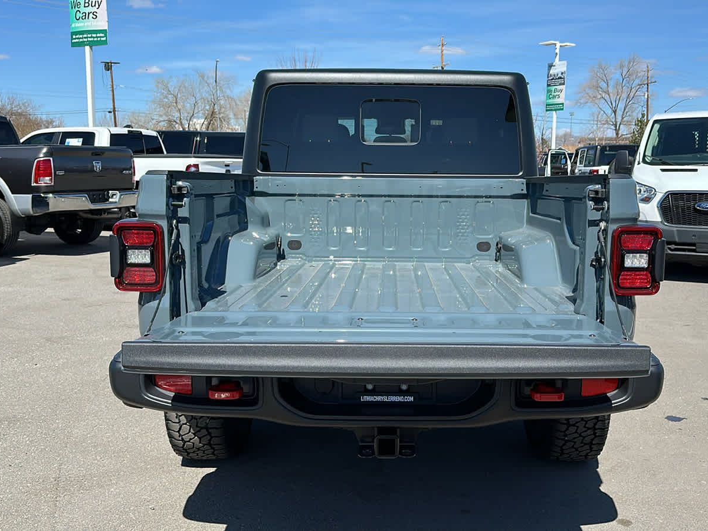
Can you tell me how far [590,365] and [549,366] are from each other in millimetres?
144

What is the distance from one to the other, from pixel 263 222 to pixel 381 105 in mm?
1087

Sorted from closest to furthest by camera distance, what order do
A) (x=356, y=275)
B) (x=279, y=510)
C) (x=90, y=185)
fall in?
1. (x=279, y=510)
2. (x=356, y=275)
3. (x=90, y=185)

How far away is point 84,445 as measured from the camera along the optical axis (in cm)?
410

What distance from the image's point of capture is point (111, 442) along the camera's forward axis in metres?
4.16

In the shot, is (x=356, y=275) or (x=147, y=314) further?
(x=356, y=275)

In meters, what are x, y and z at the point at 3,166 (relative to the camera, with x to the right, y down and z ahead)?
(-4.95, -1.40, 10.75)

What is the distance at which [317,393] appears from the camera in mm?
2877

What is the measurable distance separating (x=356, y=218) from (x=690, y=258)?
623 centimetres

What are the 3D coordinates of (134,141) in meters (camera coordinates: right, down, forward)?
(-4.63, -2.63, 15.99)

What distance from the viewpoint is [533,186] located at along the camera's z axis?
4.33m

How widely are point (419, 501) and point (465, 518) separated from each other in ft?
0.82

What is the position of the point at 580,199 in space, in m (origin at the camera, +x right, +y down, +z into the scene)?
(1.02, -0.30, 3.29)

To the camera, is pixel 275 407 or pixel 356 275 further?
pixel 356 275

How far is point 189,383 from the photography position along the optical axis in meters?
2.82

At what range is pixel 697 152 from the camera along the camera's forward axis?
9741 millimetres

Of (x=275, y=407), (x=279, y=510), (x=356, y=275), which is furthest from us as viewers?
(x=356, y=275)

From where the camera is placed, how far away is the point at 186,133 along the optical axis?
697 inches

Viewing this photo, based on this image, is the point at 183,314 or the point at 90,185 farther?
the point at 90,185

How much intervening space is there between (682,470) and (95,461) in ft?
9.88

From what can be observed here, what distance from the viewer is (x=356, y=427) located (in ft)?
9.26

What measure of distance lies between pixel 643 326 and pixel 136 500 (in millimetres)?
5051

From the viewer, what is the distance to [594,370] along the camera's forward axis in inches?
98.6
